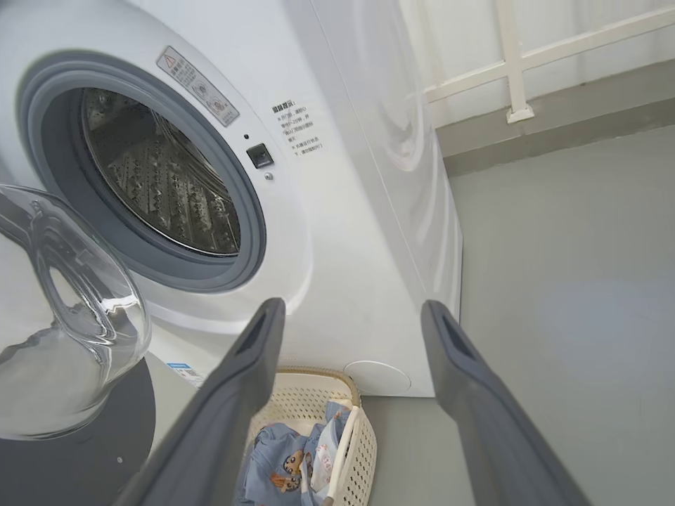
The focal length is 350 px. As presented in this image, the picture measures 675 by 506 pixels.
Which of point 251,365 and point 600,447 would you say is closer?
point 251,365

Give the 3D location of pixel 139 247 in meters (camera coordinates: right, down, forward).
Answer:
(-0.300, -0.008, 0.527)

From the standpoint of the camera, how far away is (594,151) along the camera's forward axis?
0.854m

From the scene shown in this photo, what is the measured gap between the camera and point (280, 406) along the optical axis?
623 millimetres

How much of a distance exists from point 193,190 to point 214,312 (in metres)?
0.257

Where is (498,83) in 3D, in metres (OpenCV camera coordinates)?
(0.478, -0.502, 1.011)

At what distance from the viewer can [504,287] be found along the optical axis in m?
0.663

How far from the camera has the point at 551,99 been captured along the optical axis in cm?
101.0

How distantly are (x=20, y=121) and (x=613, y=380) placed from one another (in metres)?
0.822

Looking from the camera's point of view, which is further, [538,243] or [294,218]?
[538,243]

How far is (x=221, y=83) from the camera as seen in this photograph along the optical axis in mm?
298

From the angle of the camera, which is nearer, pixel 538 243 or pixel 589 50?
pixel 538 243

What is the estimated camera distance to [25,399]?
26.9 centimetres

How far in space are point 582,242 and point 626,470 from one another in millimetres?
411

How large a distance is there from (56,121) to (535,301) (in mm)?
759

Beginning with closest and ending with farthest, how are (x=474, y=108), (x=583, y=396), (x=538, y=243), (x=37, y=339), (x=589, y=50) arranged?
(x=37, y=339) → (x=583, y=396) → (x=538, y=243) → (x=589, y=50) → (x=474, y=108)

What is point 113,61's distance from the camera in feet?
1.025

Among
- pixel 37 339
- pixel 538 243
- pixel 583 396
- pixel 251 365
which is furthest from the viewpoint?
pixel 538 243

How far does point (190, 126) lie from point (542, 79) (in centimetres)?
109.1

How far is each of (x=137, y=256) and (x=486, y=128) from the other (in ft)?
3.242

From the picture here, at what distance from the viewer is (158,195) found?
628 mm

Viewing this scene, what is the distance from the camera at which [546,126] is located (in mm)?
909

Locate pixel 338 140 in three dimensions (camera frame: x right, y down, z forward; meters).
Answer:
(0.001, -0.094, 0.291)
